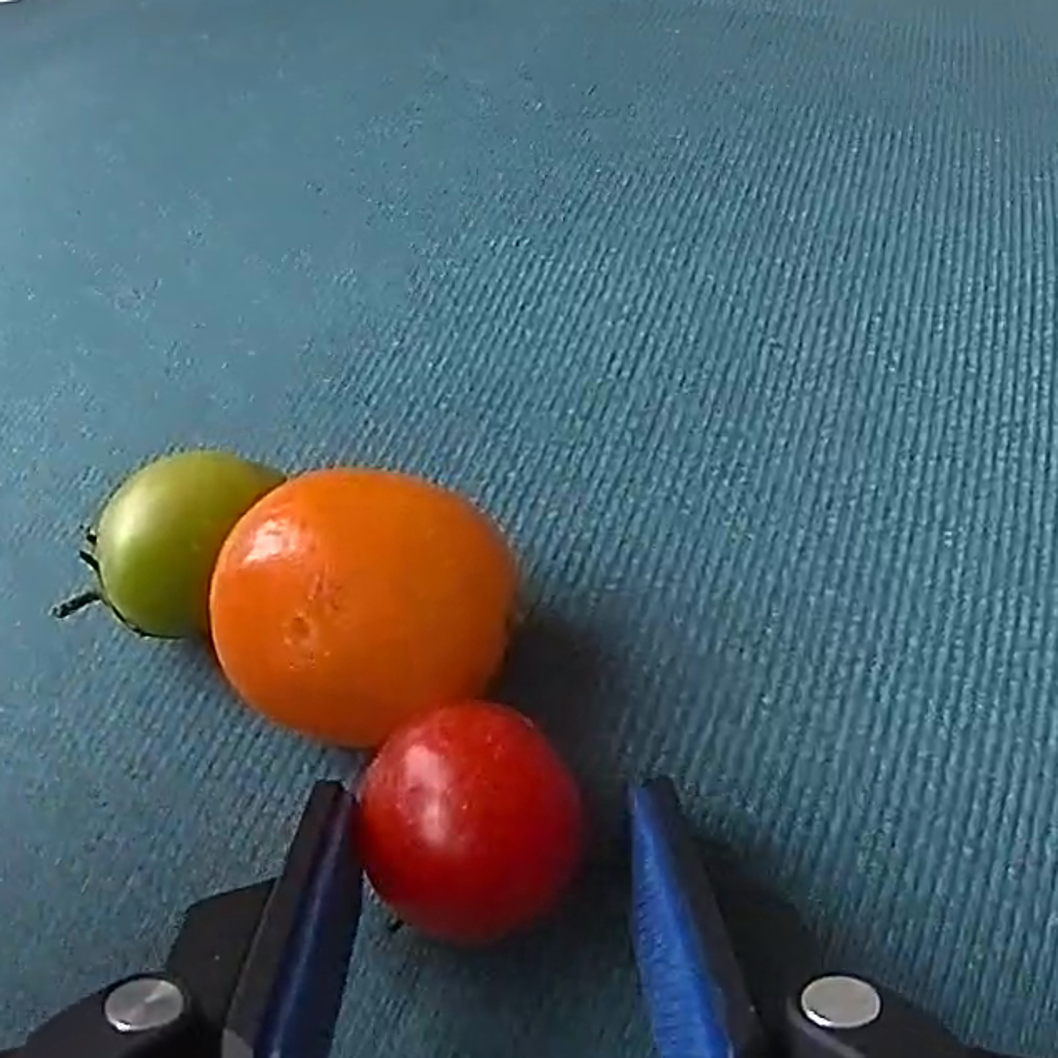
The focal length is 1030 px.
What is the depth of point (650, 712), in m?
0.139
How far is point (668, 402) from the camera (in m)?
0.172
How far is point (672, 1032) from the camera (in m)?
0.088
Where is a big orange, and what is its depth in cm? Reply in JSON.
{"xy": [360, 603], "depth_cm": 12.4}
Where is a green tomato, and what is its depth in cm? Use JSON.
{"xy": [169, 542], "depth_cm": 14.4}
